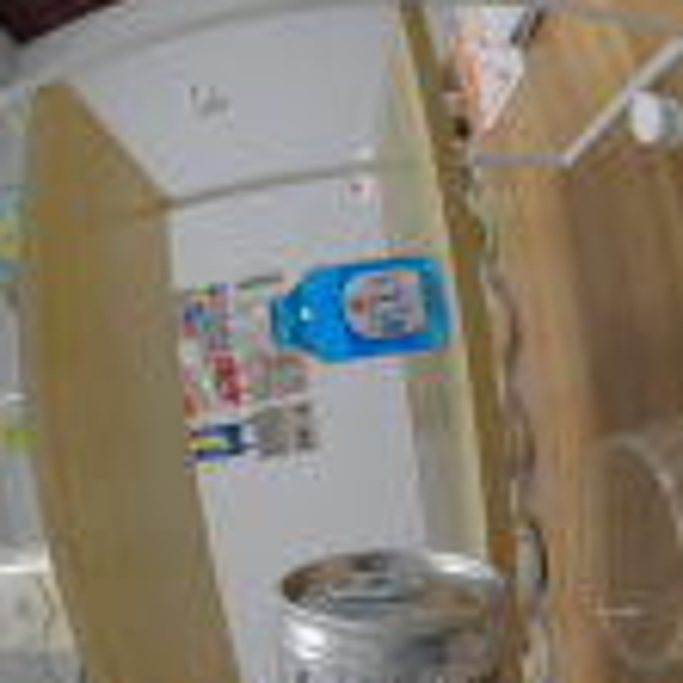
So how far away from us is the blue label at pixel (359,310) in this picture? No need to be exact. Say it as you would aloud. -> Twenty centimetres.
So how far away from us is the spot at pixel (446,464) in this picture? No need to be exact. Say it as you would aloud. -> Twenty-five centimetres.
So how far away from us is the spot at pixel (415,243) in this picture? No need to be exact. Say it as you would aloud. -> Twenty-six centimetres.
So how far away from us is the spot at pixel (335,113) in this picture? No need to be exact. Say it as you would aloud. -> Two hundred nineteen centimetres.
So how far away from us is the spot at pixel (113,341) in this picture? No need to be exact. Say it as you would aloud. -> Twenty-seven centimetres.
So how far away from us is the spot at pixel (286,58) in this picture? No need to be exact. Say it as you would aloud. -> Two hundred twenty-five centimetres.
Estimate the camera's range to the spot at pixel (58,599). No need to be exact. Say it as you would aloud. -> Nineteen centimetres.
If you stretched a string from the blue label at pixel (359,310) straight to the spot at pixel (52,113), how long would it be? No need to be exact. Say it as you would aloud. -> Eighteen centimetres.
